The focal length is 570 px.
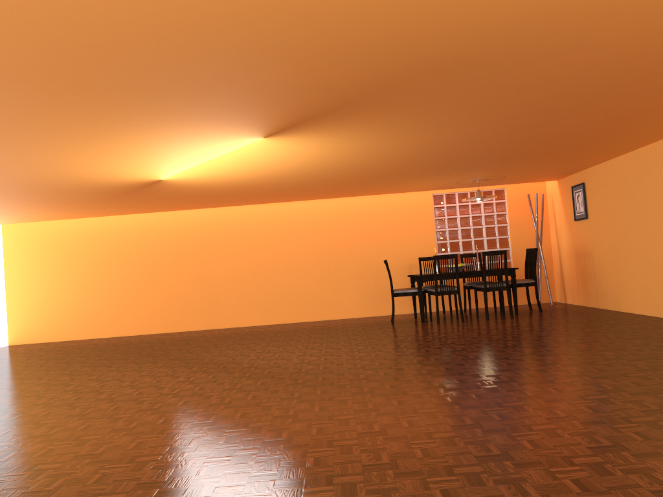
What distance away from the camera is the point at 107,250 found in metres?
8.39

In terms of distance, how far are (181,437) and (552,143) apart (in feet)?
13.6

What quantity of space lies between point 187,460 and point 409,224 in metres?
6.39

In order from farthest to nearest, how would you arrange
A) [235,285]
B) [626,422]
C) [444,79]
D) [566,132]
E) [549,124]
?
[235,285] > [566,132] > [549,124] > [444,79] > [626,422]

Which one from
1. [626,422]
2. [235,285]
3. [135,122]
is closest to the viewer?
[626,422]

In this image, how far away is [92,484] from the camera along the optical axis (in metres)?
2.17

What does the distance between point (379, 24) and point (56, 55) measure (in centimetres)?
135

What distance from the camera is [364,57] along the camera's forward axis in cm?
268

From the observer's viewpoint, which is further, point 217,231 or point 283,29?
point 217,231

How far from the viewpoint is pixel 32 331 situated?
835 centimetres

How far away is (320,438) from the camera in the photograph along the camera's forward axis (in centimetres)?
253

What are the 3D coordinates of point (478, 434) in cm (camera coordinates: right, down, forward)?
(61, 78, 240)

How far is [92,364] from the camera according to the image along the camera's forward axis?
5.59 metres

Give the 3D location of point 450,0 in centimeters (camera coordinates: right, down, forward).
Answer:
(45, -94, 216)

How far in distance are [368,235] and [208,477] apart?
21.0 feet

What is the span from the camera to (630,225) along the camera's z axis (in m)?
6.13

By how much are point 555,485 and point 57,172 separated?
440 cm

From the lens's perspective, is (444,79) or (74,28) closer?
(74,28)

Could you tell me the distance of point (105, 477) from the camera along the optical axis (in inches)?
87.9

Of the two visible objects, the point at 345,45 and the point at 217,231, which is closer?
the point at 345,45

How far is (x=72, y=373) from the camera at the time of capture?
5.09m

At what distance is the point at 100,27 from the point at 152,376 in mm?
3089

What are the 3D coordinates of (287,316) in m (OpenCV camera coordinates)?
(-0.64, 0.98, 8.35)
